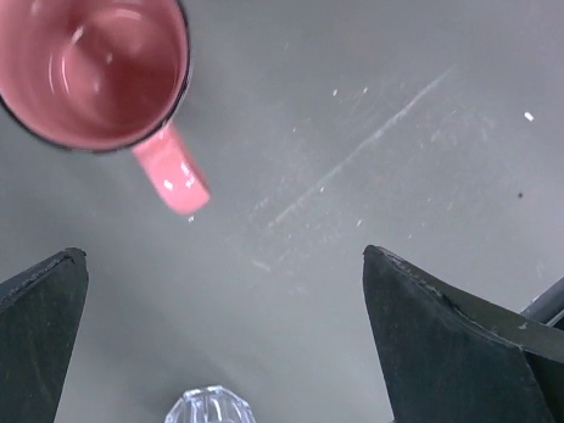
The red cup at (87, 50) has a depth from the camera of 29.9 centimeters.
To bring the tool in line with the red cup at (87, 50), nudge it left.
